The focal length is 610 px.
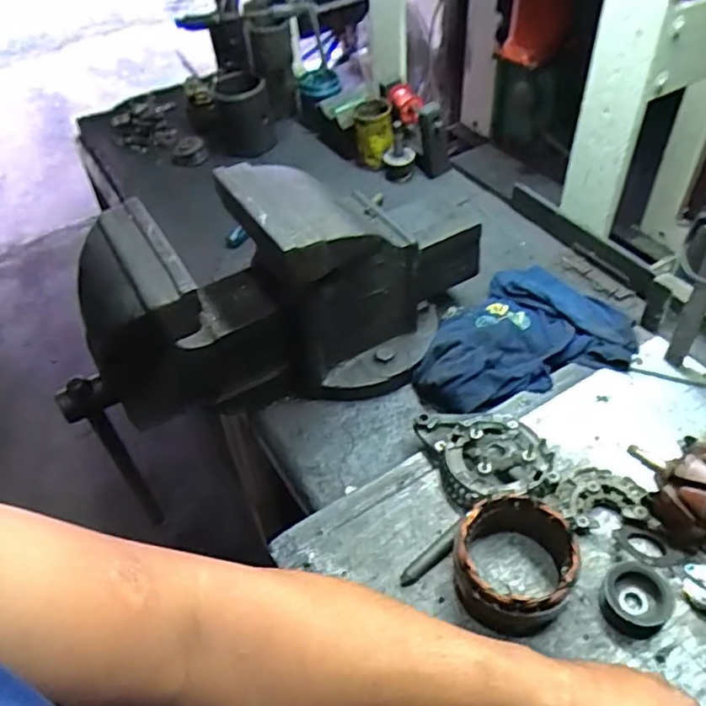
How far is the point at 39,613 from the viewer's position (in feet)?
0.919

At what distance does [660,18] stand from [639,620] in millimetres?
780

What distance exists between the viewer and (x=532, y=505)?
609 mm

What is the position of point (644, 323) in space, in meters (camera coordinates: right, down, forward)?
(0.405, -0.042, 0.845)

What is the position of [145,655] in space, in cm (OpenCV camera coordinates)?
(-10.9, 15.9, 31.9)

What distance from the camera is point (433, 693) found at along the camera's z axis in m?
0.370

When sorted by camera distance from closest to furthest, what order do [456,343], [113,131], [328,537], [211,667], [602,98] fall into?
[211,667], [328,537], [456,343], [602,98], [113,131]

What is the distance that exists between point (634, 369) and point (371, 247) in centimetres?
38.7

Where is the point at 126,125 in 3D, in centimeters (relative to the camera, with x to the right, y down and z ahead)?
(-49.1, -49.5, 131.8)

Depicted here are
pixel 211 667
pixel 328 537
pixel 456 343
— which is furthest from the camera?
pixel 456 343

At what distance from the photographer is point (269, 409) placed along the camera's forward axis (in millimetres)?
811

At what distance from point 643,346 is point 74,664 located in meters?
0.757

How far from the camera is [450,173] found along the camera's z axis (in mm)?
1194

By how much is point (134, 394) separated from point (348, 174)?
0.661 meters

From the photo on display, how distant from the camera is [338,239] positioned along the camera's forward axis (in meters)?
0.653

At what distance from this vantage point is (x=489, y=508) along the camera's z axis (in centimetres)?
61.8

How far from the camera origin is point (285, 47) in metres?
1.188

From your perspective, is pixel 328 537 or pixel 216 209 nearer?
pixel 328 537

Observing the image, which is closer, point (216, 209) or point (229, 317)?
point (229, 317)

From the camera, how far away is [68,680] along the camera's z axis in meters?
0.294

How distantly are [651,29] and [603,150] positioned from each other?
19.6 centimetres

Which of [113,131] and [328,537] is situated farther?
[113,131]

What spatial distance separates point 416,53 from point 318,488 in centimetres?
239.7
